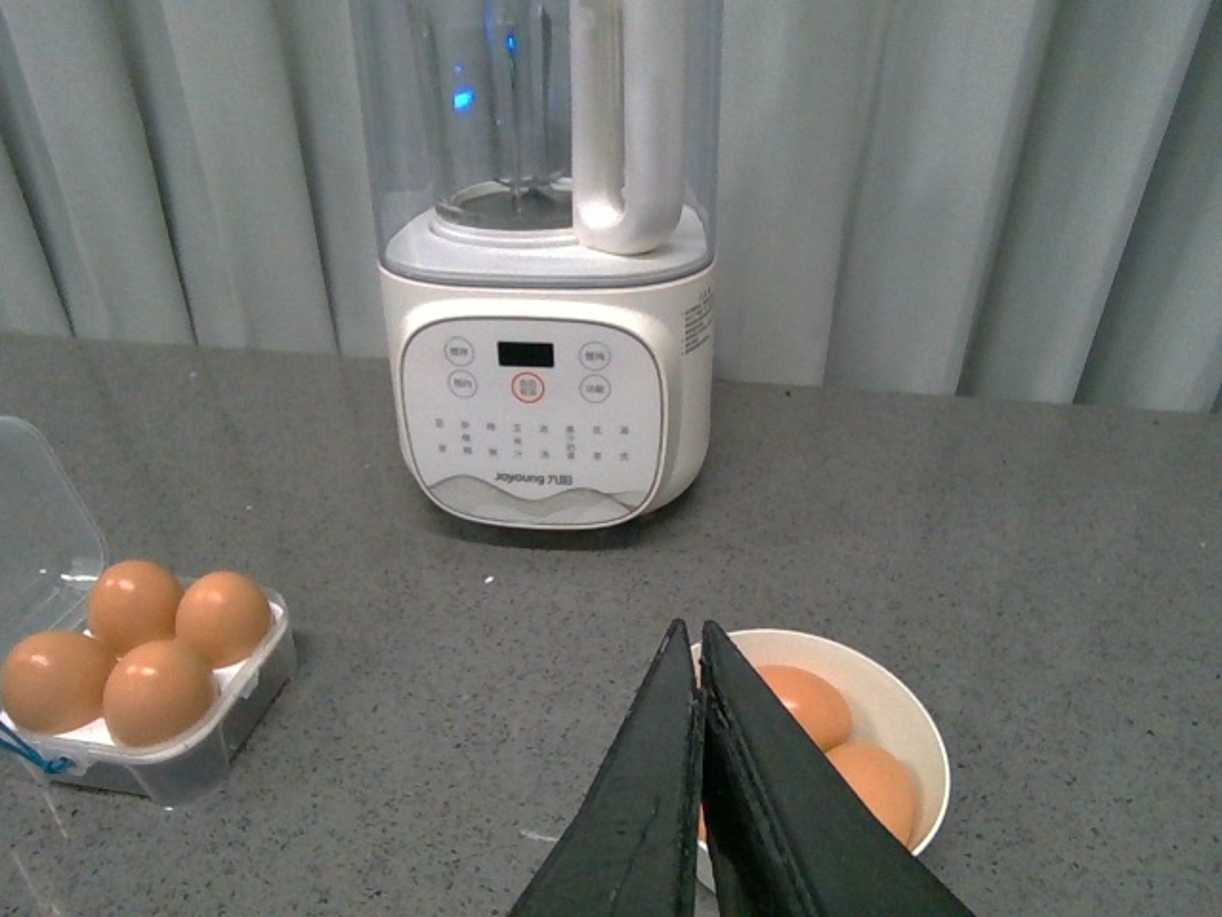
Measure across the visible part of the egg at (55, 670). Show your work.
True span ≈ 4.2 cm
Opposite edges: (38, 733), (67, 632)
Span in the image = √((67 − 38)² + (733 − 632)²) = 105 px
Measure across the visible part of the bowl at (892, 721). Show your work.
True span ≈ 9.6 cm
Opposite edges: (791, 631), (945, 810)
Span in the image = √((945 − 791)² + (810 − 631)²) = 236 px
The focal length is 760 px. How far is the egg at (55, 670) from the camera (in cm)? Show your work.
Depth = focal length × true span / span in the image = 760 × 4.2 / 105 = 30.4 cm
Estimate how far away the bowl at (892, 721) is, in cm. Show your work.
Depth = focal length × true span / span in the image = 760 × 9.6 / 236 = 30.9 cm
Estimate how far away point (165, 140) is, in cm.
66.9
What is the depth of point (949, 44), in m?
0.557
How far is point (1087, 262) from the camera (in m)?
0.616
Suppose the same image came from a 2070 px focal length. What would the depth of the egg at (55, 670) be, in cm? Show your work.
Depth = focal length × true span / span in the image = 2070 × 4.2 / 105 = 82.8 cm
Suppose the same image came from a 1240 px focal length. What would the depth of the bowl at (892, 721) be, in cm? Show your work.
Depth = focal length × true span / span in the image = 1240 × 9.6 / 236 = 50.4 cm
